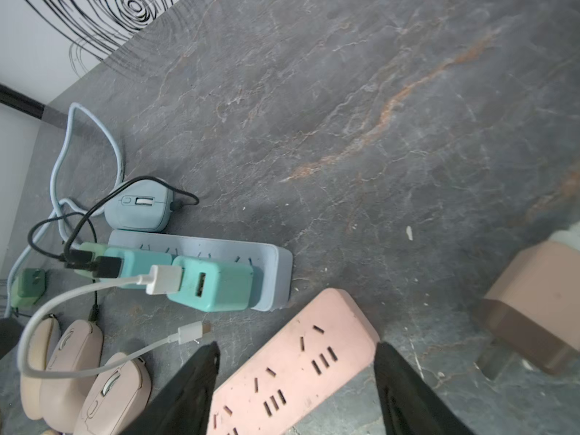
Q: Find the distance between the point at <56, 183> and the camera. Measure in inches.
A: 18.6in
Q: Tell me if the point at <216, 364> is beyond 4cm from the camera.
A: Yes
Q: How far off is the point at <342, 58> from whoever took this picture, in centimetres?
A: 21.4cm
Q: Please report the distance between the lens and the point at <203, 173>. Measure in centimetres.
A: 27.3cm
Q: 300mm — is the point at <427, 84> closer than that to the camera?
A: Yes
